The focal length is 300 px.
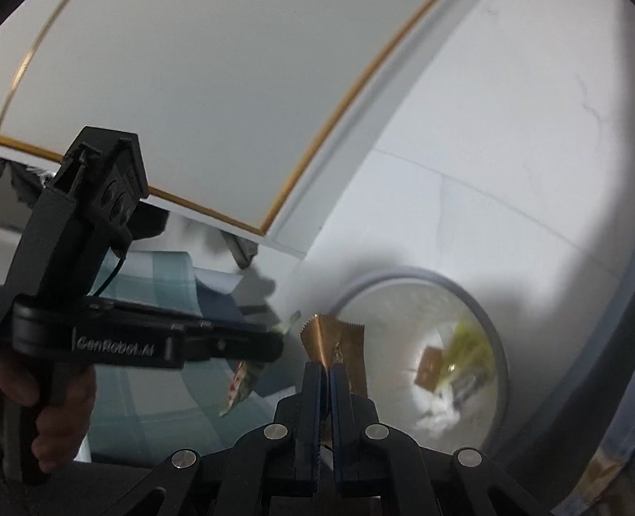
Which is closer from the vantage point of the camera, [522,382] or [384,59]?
[522,382]

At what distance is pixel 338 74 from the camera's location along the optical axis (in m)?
0.518

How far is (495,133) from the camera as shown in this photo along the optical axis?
1.537ft

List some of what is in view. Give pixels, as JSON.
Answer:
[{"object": "bin", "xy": [494, 336]}, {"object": "copper-coloured wrapper", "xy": [335, 341]}]

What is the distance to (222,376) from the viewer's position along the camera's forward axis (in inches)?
14.69

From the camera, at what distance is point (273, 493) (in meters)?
0.061

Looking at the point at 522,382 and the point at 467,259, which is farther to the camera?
the point at 467,259

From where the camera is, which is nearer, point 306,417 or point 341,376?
point 306,417

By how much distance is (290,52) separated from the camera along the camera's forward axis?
0.443 m

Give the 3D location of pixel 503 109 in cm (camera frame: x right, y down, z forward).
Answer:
(36.6, -31.5, 46.4)

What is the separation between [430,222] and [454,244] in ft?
0.215

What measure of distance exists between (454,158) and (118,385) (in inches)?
25.86

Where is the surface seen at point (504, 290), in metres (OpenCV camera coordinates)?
(0.294, 0.043, 0.403)

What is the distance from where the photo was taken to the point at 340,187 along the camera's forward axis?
0.677m

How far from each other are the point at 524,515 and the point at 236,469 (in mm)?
71

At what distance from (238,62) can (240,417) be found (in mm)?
527

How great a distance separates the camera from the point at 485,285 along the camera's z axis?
42.7 cm

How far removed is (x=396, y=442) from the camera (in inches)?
2.63
